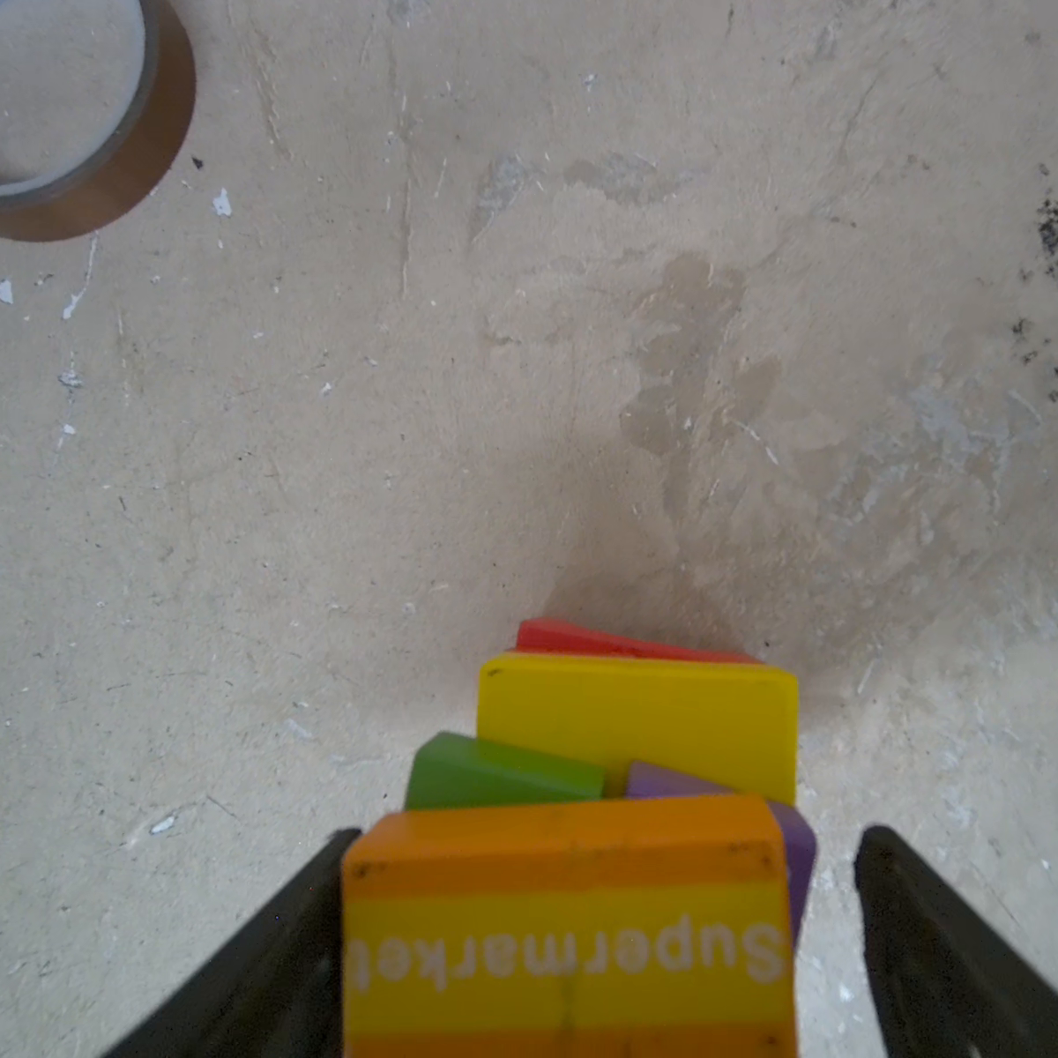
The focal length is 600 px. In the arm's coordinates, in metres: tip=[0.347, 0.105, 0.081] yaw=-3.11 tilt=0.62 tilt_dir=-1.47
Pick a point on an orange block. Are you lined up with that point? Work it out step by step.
Orange block: pixel (587, 931)
Where the gripper would land if lowered straight down: (605, 867)
Offset right in the image ≈ -0.001 m
Offset up in the image ≈ 0.003 m
Image right, in the arm's axes = (cos(yaw), sin(yaw)) = (cos(-3.11), sin(-3.11)) = (-1.000, -0.032)
Image up, in the arm's axes = (-sin(yaw), cos(yaw)) = (0.032, -1.000)
Move = offset right · image right + offset up · image up = -0.001 · (-1.000, -0.032) + 0.003 · (0.032, -1.000) = (0.001, -0.003) m
Target = tip + move = (0.347, 0.105) + (0.001, -0.003) = (0.348, 0.102) m
Length of the move = √(0.001² + (-0.003)²) = 0.003 m
Lined up (within 0.02 m)? 0.003 < 0.02, so yes
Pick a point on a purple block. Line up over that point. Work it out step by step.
Purple block: pixel (651, 780)
Where the gripper would land if lowered straight down: (605, 867)
Offset right in the image ≈ 0.007 m
Offset up in the image ≈ 0.011 m
Image right, in the arm's axes = (cos(yaw), sin(yaw)) = (cos(-3.11), sin(-3.11)) = (-1.000, -0.032)
Image up, in the arm's axes = (-sin(yaw), cos(yaw)) = (0.032, -1.000)
Move = offset right · image right + offset up · image up = 0.007 · (-1.000, -0.032) + 0.011 · (0.032, -1.000) = (-0.007, -0.011) m
Target = tip + move = (0.347, 0.105) + (-0.007, -0.011) = (0.340, 0.094) m
Length of the move = √((-0.007)² + (-0.011)²) = 0.013 m
Lined up already (within 0.02 m)? 0.013 < 0.02, so yes
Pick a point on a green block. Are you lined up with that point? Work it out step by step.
Green block: pixel (469, 773)
Where the gripper would land if lowered straight down: (605, 867)
Offset right in the image ≈ -0.020 m
Offset up in the image ≈ 0.015 m
Image right, in the arm's axes = (cos(yaw), sin(yaw)) = (cos(-3.11), sin(-3.11)) = (-1.000, -0.032)
Image up, in the arm's axes = (-sin(yaw), cos(yaw)) = (0.032, -1.000)
Move = offset right · image right + offset up · image up = -0.020 · (-1.000, -0.032) + 0.015 · (0.032, -1.000) = (0.020, -0.014) m
Target = tip + move = (0.347, 0.105) + (0.020, -0.014) = (0.367, 0.091) m
Length of the move = √(0.020² + (-0.014)²) = 0.024 m
Lined up (within 0.02 m)? 0.024 ≥ 0.02, so no
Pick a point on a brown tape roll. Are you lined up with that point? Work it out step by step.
Brown tape roll: pixel (63, 204)
Where the gripper would land if lowered straight down: (605, 867)
Offset right in the image ≈ -0.162 m
Offset up in the image ≈ 0.151 m
Image right, in the arm's axes = (cos(yaw), sin(yaw)) = (cos(-3.11), sin(-3.11)) = (-1.000, -0.032)
Image up, in the arm's axes = (-sin(yaw), cos(yaw)) = (0.032, -1.000)
Move = offset right · image right + offset up · image up = -0.162 · (-1.000, -0.032) + 0.151 · (0.032, -1.000) = (0.167, -0.146) m
Target = tip + move = (0.347, 0.105) + (0.167, -0.146) = (0.514, -0.041) m
Length of the move = √(0.167² + (-0.146)²) = 0.222 m
Lined up (within 0.02 m)? 0.222 ≥ 0.02, so no
